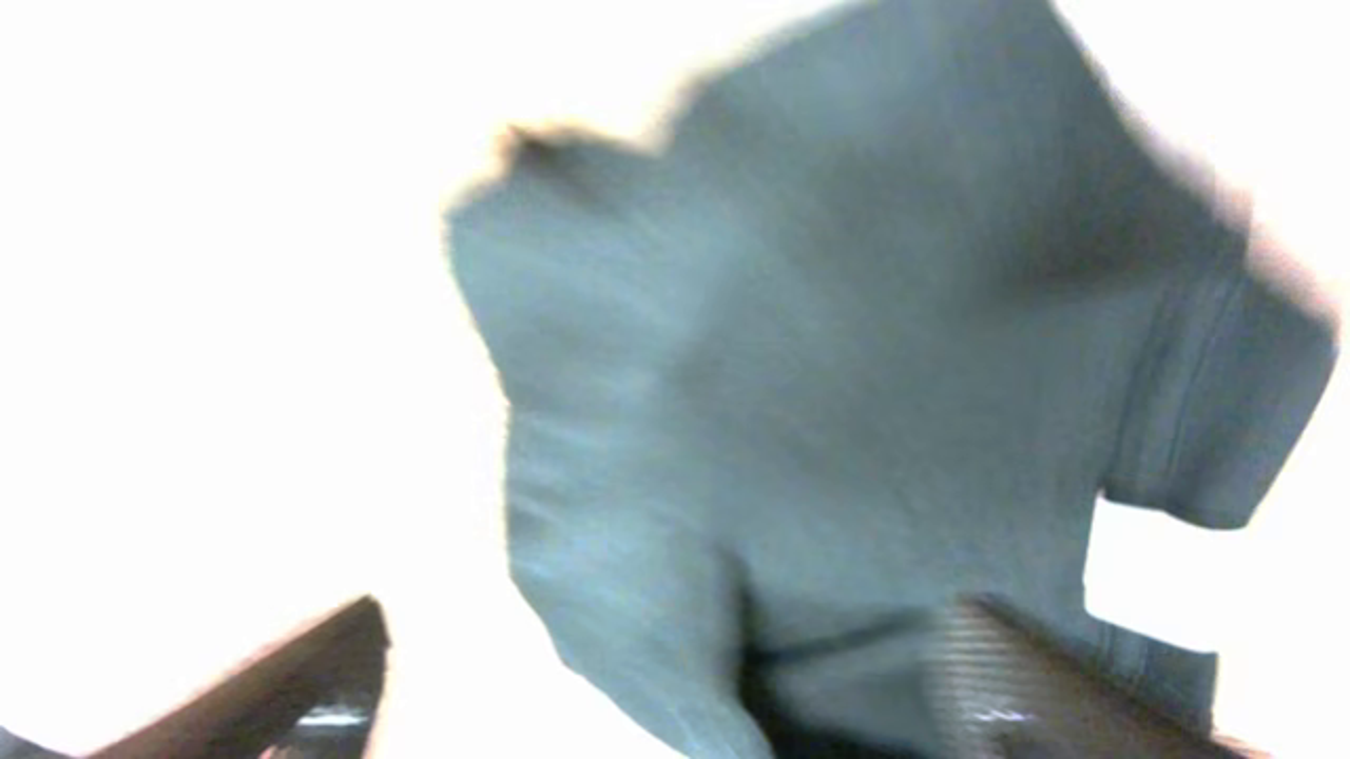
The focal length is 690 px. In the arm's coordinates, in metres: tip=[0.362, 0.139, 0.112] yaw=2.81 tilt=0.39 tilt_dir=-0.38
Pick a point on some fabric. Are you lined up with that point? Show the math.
Fabric: pixel (878, 323)
Where the gripper would land: (831, 341)
Offset right in the image ~ 0.012 m
Offset up in the image ~ 0.007 m
Image right, in the arm's axes = (cos(yaw), sin(yaw)) = (cos(2.81), sin(2.81)) = (-0.946, 0.326)
Image up, in the arm's axes = (-sin(yaw), cos(yaw)) = (-0.326, -0.946)
Move = offset right * image right + offset up * image up = 0.012 * (-0.946, 0.326) + 0.007 * (-0.326, -0.946) = (-0.014, -0.003) m
Target = tip + move = (0.362, 0.139) + (-0.014, -0.003) = (0.348, 0.136) m
Length of the move = sqrt((-0.014)**2 + (-0.003)**2) = 0.014 m
Lined up (within 0.02 m)? 0.014 < 0.02, so yes
